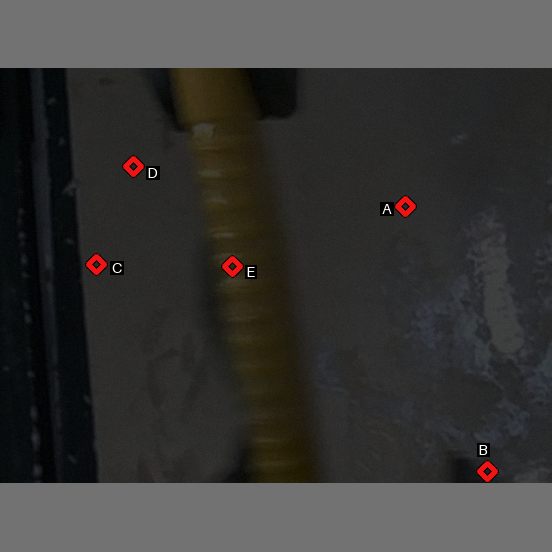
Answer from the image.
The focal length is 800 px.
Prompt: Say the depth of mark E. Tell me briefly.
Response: Mark E sits about 115 millimetres away.

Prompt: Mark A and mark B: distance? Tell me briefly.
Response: Roughly 114 millimetres in a straight line.

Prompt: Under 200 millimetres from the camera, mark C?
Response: No.

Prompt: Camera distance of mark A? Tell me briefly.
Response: Somewhere near 333 millimetres.

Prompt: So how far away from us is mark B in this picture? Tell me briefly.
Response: I'd estimate 286 millimetres.

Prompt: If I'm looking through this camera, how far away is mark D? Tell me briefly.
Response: About 436 millimetres from the camera.

